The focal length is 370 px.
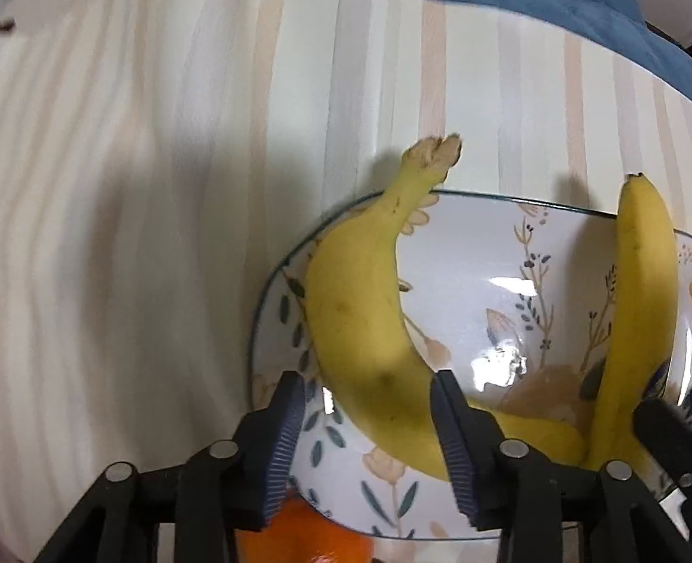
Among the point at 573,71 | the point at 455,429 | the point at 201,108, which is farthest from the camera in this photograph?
the point at 573,71

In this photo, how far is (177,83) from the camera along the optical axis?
12.6cm

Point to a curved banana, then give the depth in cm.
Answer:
[357,321], 13.2 cm

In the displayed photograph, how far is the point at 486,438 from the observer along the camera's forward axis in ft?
0.259

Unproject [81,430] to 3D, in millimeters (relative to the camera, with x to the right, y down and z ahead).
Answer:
(-130, 71, 132)

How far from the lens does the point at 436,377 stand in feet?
0.354

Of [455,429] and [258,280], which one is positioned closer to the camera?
[455,429]

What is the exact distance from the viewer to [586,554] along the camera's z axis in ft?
0.153

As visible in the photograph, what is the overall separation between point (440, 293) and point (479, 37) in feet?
0.434

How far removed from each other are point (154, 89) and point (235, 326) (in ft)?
0.375

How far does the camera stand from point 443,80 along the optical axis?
0.489 feet

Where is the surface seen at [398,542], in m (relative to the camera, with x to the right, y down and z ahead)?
(0.025, 0.137, 0.154)

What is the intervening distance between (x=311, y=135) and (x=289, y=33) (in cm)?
5.6

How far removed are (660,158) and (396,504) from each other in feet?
0.812

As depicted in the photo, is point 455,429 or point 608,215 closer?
point 455,429

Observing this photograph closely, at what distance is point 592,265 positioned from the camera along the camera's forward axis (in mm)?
149

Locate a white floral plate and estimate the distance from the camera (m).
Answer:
(518, 297), 0.158 m

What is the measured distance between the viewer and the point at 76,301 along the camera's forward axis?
13.5cm

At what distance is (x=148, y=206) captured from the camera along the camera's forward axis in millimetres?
140
